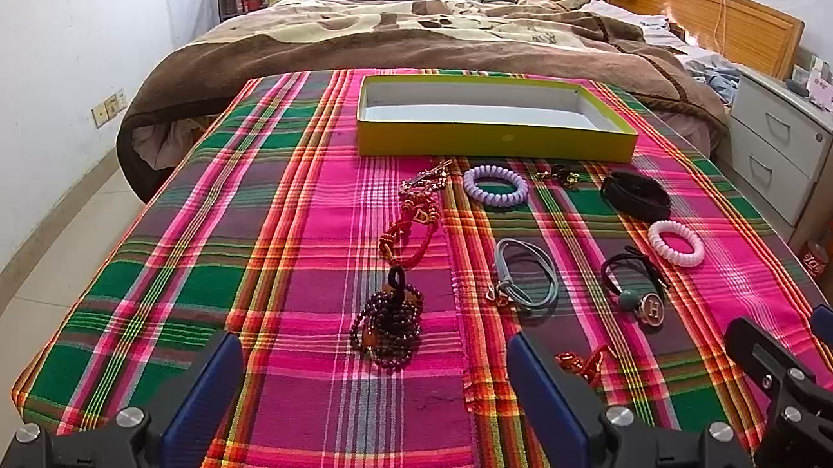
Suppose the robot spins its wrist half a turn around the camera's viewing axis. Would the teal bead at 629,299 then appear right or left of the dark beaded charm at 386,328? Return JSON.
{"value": "left"}
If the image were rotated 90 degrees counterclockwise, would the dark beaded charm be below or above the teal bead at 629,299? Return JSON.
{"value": "below"}
